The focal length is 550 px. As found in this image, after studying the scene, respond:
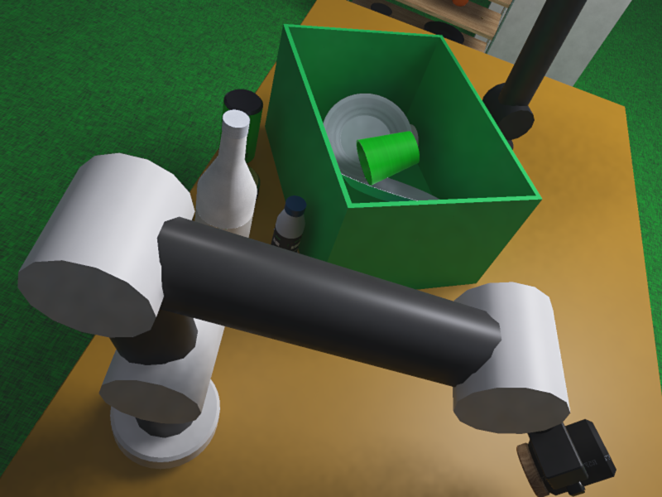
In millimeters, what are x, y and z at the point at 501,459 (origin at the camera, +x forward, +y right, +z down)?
(776, 238, 295)

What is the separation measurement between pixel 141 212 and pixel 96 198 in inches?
1.28

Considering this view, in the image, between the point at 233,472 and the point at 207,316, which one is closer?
the point at 207,316

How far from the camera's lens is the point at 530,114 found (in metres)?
1.080

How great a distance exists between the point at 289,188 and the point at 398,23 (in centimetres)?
73.8

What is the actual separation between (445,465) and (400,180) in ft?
1.749

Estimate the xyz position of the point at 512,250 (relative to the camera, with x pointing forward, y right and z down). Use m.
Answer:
(1.033, 0.339, 0.004)

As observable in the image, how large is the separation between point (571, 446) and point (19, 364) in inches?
52.54

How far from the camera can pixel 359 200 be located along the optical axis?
1.015 metres

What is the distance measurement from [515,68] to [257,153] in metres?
0.508

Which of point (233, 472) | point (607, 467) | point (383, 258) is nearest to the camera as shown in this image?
point (607, 467)

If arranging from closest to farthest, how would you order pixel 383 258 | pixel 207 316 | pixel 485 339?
pixel 207 316, pixel 485 339, pixel 383 258

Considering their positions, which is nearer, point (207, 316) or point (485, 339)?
point (207, 316)

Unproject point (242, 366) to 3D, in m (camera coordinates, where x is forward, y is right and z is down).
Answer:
(0.770, -0.123, 0.164)

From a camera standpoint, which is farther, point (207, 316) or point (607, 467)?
point (607, 467)

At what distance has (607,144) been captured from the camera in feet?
4.356

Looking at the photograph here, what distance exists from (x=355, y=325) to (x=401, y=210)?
312 millimetres

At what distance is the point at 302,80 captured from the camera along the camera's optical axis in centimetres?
83.5

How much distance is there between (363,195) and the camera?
1.026 m

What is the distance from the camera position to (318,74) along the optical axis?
1.004m

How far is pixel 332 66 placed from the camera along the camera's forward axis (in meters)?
0.998

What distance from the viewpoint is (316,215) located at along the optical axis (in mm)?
814

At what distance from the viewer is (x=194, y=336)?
1.758ft
